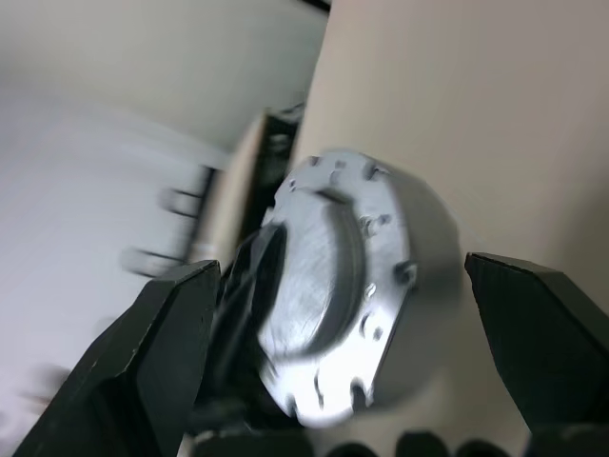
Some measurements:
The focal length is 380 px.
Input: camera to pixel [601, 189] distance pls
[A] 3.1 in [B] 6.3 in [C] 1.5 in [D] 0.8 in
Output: B
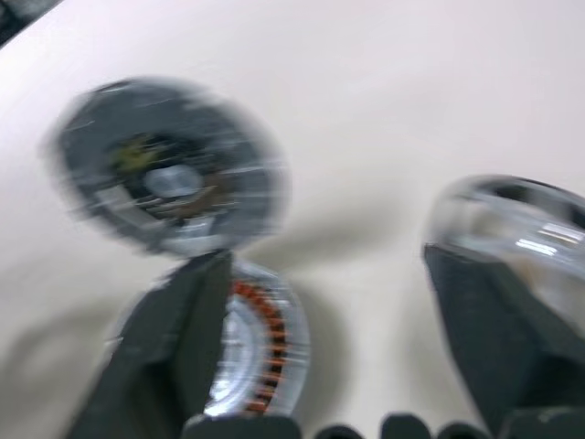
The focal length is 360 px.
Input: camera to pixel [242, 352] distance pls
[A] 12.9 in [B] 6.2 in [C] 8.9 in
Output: B
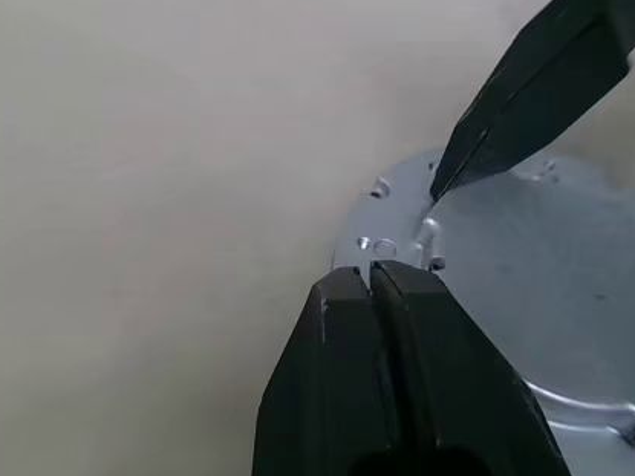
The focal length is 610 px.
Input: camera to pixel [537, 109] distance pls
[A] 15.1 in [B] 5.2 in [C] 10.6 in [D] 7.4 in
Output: B
